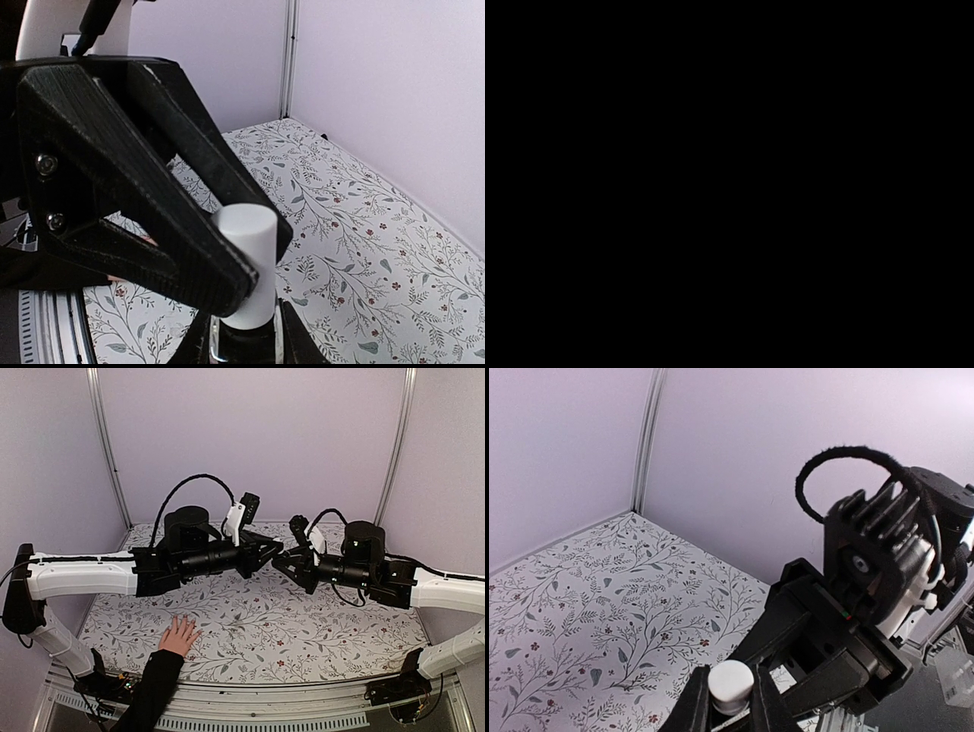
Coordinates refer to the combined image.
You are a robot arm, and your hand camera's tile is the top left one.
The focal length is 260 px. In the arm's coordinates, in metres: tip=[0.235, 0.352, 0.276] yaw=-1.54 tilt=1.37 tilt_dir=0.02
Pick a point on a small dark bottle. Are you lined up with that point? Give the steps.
Small dark bottle: pixel (241, 348)
Where the gripper would land if it went straight down: (246, 312)
Error right in the image ≈ -0.003 m
Error up in the image ≈ -0.021 m
Image right, in the arm's axes = (cos(yaw), sin(yaw)) = (cos(-1.54), sin(-1.54)) = (0.031, -1.000)
Image up, in the arm's axes = (-sin(yaw), cos(yaw)) = (1.000, 0.031)
Move = error right × image right + error up × image up = -0.003 × (0.031, -1.000) + (-0.021) × (1.000, 0.031) = (-0.021, 0.002) m
Target = tip + move = (0.235, 0.352) + (-0.021, 0.002) = (0.214, 0.354) m
Length of the move = √((-0.021)² + 0.002²) = 0.021 m
Lined up (within 0.02 m)? 0.021 ≥ 0.02, so no
